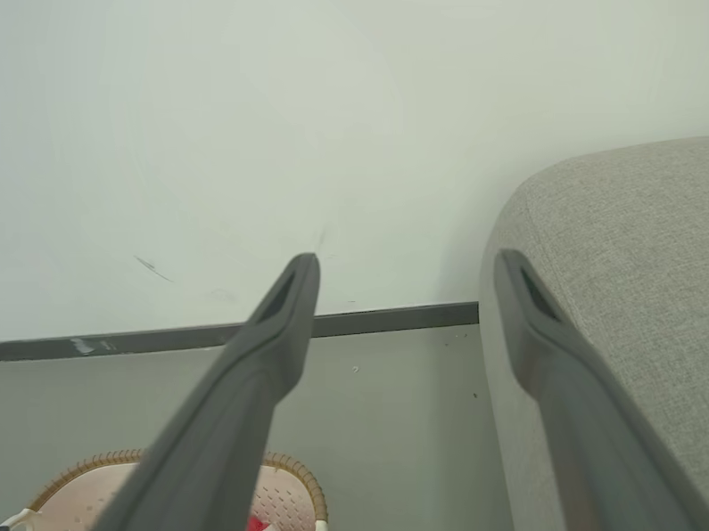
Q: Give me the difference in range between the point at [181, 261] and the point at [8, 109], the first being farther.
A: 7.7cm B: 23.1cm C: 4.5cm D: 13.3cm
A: D
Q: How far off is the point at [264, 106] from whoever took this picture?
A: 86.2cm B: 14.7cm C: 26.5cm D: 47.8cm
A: D
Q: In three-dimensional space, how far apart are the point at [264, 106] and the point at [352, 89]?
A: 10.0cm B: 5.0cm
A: A
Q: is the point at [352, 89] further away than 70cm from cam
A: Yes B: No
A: B
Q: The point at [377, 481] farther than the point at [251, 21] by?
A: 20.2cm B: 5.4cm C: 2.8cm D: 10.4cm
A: D
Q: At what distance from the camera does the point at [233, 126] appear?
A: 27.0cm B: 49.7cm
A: B
